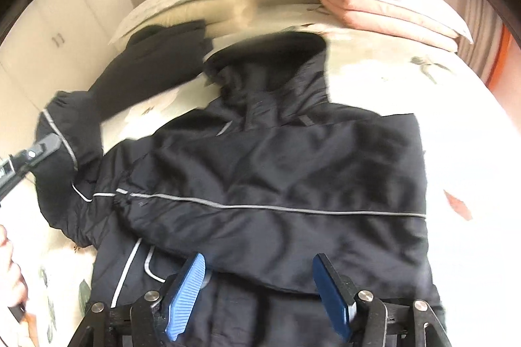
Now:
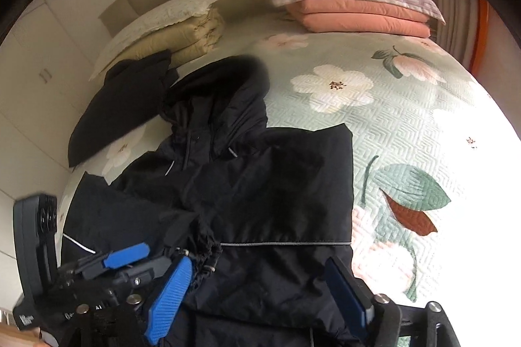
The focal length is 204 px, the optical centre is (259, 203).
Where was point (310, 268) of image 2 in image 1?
[402, 238]
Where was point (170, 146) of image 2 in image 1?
[222, 107]
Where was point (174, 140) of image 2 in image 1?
[227, 101]
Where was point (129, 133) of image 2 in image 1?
[156, 97]
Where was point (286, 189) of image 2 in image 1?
[376, 161]
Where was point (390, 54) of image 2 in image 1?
[425, 62]
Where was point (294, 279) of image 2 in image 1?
[391, 250]
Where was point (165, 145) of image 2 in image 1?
[215, 106]
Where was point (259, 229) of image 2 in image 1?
[352, 198]
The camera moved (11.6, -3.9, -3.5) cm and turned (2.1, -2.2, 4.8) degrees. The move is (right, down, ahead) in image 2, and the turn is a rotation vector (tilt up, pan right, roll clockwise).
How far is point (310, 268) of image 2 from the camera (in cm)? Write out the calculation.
Match in image 1: (402, 238)
Lens distortion: too large to triangulate
Depth ≈ 20.6 cm
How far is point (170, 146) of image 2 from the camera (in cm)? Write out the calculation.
Match in image 1: (222, 107)
Lens distortion: too large to triangulate
Depth ≈ 37.2 cm
